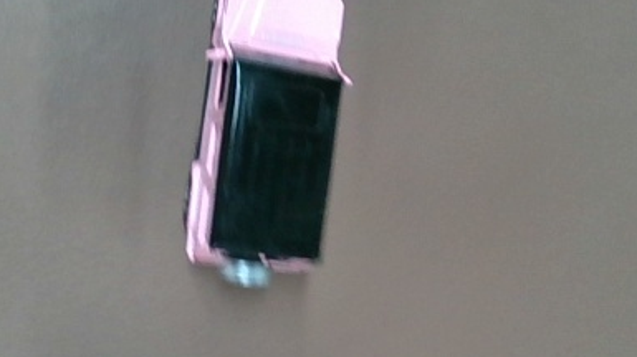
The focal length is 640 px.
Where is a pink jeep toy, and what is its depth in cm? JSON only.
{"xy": [257, 195], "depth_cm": 23.4}
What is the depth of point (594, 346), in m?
0.315
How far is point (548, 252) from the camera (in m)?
0.306
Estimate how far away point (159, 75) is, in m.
0.257
